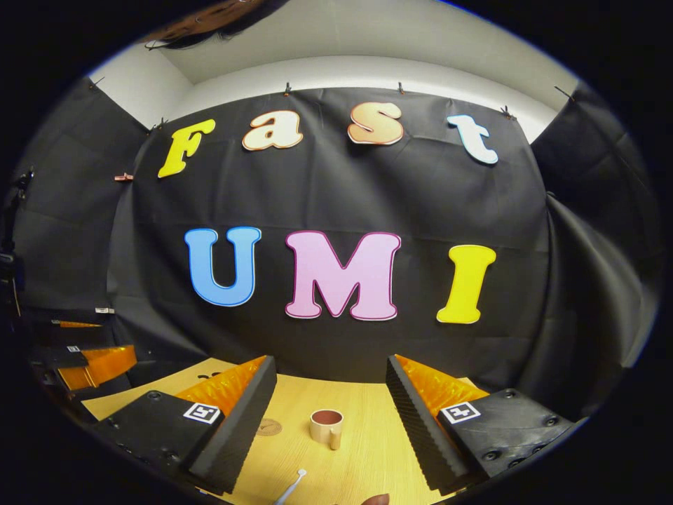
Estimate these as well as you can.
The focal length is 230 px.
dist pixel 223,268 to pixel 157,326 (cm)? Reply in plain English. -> Pixel 157,326 lies at a distance from pixel 223,268 of about 48.0 centimeters.
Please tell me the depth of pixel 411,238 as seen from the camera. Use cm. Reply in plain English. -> As far as I can tell, pixel 411,238 is 66.6 centimeters from the camera.
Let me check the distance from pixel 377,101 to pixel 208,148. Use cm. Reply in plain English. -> The segment joining pixel 377,101 and pixel 208,148 has a length of 71.1 centimeters.
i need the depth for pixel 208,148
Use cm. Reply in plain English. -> The distance between the lens and pixel 208,148 is 71.3 centimeters.
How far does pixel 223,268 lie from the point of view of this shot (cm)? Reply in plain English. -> In camera coordinates, pixel 223,268 has a depth of 70.2 centimeters.
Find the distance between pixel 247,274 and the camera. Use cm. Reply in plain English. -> From the viewpoint of this photo, pixel 247,274 is 69.2 centimeters away.
